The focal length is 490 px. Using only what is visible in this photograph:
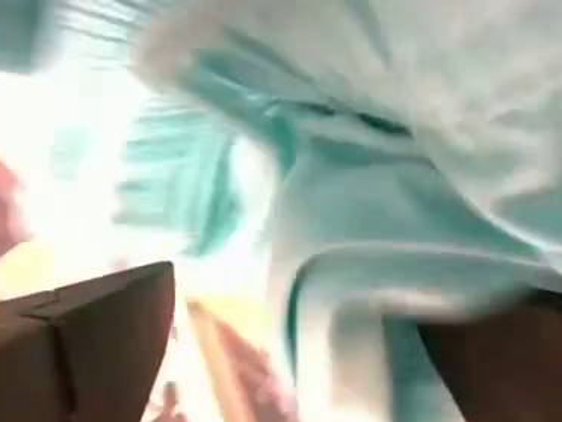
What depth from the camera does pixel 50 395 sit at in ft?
0.194

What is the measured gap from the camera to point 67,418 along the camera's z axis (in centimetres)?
6.4

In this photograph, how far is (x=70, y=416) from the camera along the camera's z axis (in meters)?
0.065

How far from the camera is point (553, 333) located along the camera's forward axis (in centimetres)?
7.4

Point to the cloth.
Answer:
[444, 124]

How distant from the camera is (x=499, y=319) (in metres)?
0.083

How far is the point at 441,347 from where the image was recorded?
96 mm

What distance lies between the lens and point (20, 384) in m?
0.053

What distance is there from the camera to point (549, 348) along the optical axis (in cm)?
7.5
